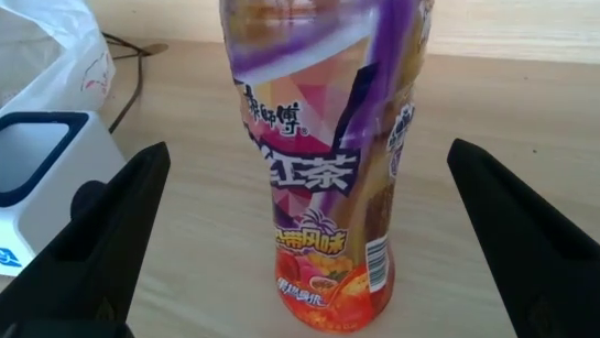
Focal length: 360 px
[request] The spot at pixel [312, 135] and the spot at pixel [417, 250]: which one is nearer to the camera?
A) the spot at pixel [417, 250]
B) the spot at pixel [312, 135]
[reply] B
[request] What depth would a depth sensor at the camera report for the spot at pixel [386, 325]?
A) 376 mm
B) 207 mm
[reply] B
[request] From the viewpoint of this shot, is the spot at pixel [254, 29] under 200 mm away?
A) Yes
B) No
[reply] A
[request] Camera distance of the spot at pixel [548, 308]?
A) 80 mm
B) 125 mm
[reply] A
